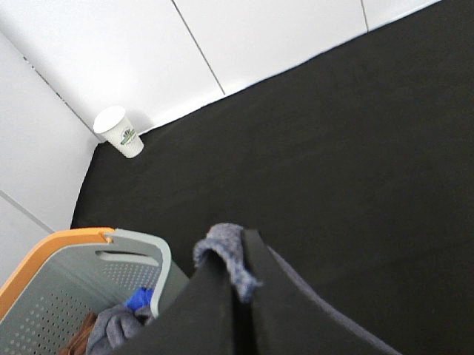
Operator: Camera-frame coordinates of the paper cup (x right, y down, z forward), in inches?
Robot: -12.1, -3.5, 36.1
